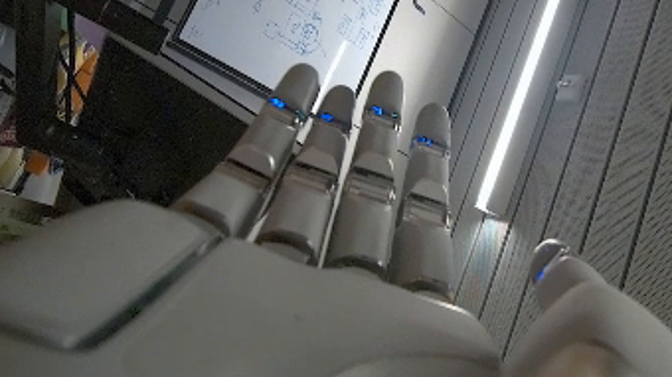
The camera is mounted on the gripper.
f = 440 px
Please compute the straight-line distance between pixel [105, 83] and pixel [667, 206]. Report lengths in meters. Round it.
1.52 m
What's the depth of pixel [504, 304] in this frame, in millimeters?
1712 mm
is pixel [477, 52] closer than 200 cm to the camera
No
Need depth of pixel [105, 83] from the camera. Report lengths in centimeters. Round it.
84 cm
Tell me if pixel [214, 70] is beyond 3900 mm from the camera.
No
